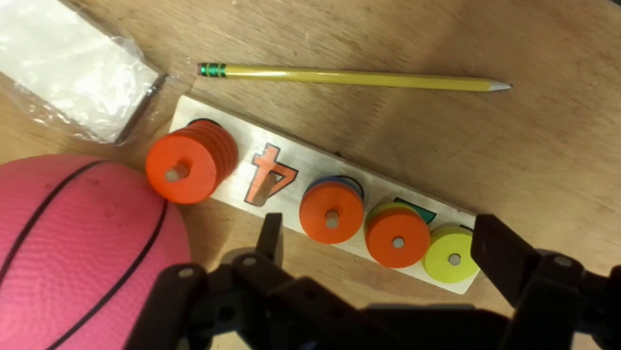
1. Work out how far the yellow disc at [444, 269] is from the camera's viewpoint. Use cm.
About 22.1 cm
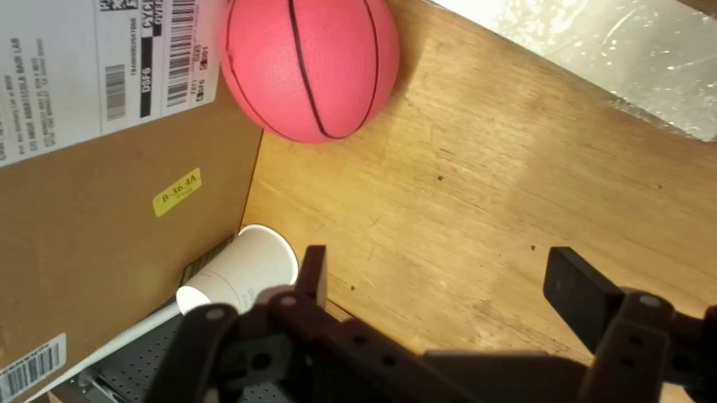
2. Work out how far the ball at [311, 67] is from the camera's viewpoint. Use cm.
About 24.9 cm
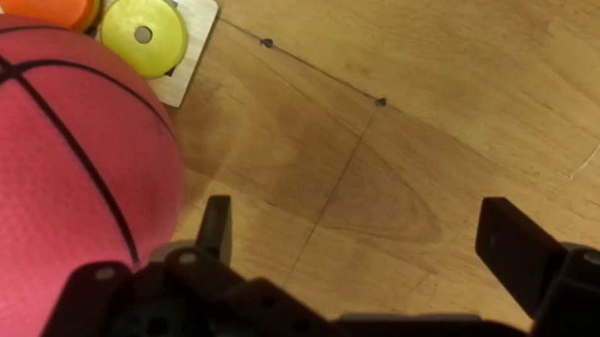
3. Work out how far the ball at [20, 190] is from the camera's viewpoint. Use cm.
About 11.7 cm
